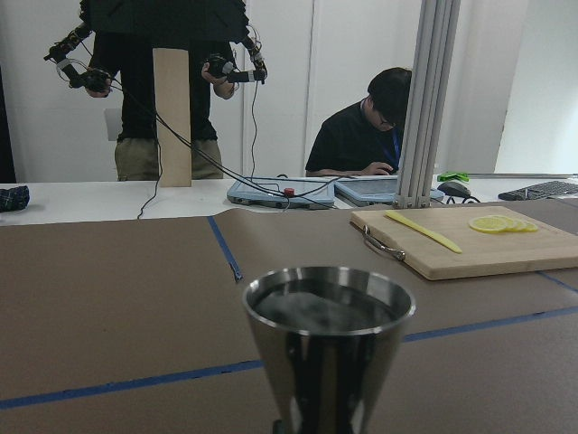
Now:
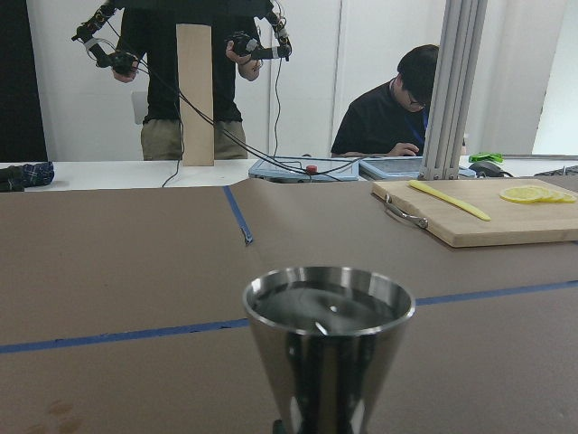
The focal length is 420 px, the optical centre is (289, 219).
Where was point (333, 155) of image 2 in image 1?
[308, 172]
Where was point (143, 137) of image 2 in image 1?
[117, 156]
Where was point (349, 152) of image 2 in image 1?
[323, 169]
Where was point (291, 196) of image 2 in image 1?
[274, 227]
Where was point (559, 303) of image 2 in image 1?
[526, 336]
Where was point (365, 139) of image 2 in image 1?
[338, 157]
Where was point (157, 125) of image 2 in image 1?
[132, 144]
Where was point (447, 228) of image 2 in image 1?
[423, 261]
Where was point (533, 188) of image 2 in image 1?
[499, 218]
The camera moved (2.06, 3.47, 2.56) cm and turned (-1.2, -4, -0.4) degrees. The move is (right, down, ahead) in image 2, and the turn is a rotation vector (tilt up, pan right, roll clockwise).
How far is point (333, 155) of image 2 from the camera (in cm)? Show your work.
Same point in image 1: (308, 172)
Lens distortion: small
Corrected for the turn = (308, 172) rotated by (1.2, 4, 0.4) degrees = (338, 163)
Disparity in y = 163 - 155 = 8 px, too small to triangulate
Depth by eye ≈ 188.1 cm
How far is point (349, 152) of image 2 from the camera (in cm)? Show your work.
Same point in image 1: (323, 169)
Lens distortion: small
Corrected for the turn = (323, 169) rotated by (1.2, 4, 0.4) degrees = (353, 160)
Disparity in y = 160 - 152 = 8 px, too small to triangulate
Depth by eye ≈ 183.5 cm
